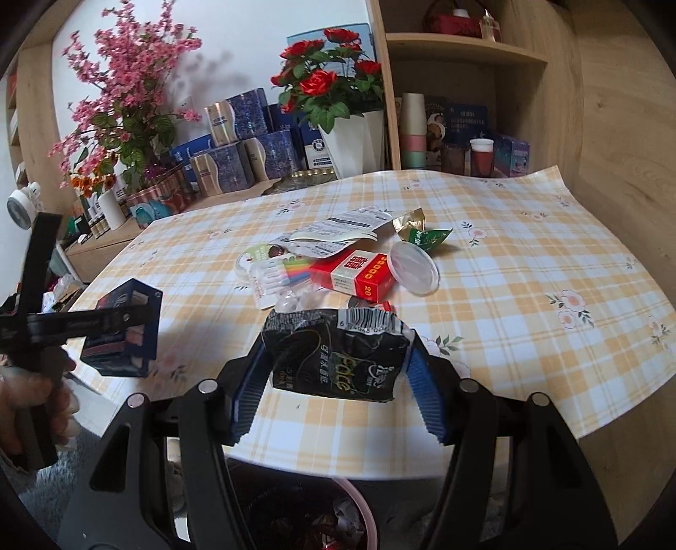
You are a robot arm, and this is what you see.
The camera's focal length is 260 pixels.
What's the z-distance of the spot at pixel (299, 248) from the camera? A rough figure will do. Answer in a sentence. The range from the camera to the spot at pixel (299, 248) is 12 inches.
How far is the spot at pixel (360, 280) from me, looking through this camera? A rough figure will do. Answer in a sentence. The picture puts the spot at pixel (360, 280) at a depth of 10 inches.
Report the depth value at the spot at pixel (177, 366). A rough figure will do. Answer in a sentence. The camera is separated from the spot at pixel (177, 366) by 9 inches.
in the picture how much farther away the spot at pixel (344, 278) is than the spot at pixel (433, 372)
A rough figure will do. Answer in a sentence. Along the viewing axis, the spot at pixel (344, 278) lies beyond the spot at pixel (433, 372) by 8 inches.
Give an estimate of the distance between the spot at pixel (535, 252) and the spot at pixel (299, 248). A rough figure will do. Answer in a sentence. The distance of the spot at pixel (535, 252) from the spot at pixel (299, 248) is about 13 inches.
